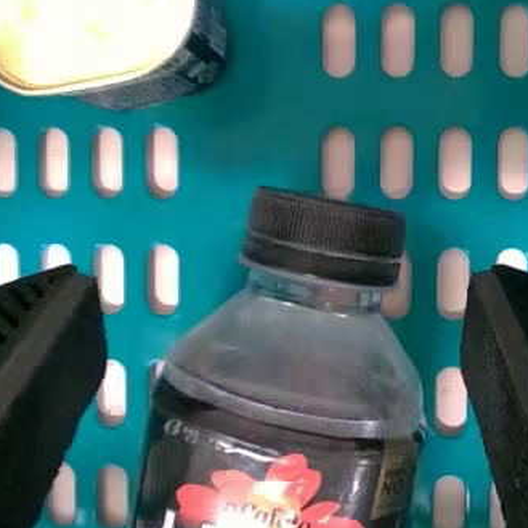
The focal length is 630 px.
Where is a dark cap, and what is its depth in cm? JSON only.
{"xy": [328, 230], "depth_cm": 14.2}
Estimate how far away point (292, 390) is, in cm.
13.4
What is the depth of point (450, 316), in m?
0.196
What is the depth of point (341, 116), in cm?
19.4
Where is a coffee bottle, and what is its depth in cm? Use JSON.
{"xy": [297, 358], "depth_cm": 14.0}
